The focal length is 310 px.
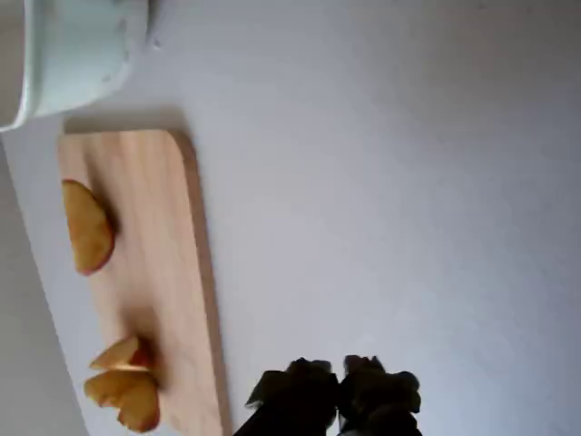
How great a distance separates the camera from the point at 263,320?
0.173 metres

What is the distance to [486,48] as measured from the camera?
8.6 cm

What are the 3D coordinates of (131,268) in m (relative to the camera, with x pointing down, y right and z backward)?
(0.021, -0.095, -0.224)

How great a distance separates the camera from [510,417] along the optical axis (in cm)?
11.4

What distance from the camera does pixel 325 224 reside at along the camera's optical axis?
0.133 meters

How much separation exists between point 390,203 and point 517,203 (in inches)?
1.42

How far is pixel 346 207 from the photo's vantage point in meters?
0.125

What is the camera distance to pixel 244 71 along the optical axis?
13.0 centimetres

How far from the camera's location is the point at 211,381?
212 mm

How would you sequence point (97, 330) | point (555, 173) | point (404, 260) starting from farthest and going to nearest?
point (97, 330)
point (404, 260)
point (555, 173)

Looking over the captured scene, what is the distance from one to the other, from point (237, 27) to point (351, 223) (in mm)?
90

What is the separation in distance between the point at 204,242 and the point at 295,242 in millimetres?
58

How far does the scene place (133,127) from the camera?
0.594ft

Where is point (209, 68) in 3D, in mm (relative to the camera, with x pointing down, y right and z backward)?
(-75, -25, -139)

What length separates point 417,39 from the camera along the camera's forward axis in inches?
3.73

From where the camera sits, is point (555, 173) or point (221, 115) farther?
point (221, 115)

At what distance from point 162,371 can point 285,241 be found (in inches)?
6.68

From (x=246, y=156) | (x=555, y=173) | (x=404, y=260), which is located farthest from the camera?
(x=246, y=156)

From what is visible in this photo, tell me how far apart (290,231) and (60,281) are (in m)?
0.297

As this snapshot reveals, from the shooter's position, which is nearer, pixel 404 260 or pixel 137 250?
pixel 404 260

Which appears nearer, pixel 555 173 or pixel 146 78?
pixel 555 173

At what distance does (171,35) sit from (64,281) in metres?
0.279

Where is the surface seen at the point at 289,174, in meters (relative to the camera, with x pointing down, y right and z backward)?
(-0.027, 0.010, -0.135)
